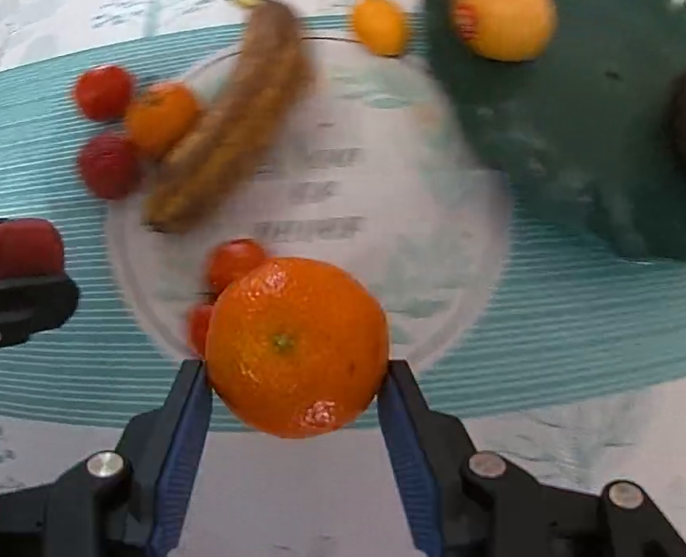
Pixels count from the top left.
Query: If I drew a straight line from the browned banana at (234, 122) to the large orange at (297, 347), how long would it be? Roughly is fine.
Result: 14cm
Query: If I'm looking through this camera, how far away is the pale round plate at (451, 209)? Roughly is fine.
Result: 23cm
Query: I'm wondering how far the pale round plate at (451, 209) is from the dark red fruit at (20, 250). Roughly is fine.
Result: 19cm
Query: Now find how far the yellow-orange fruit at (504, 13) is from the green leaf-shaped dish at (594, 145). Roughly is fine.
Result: 9cm
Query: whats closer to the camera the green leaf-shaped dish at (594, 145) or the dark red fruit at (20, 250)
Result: the dark red fruit
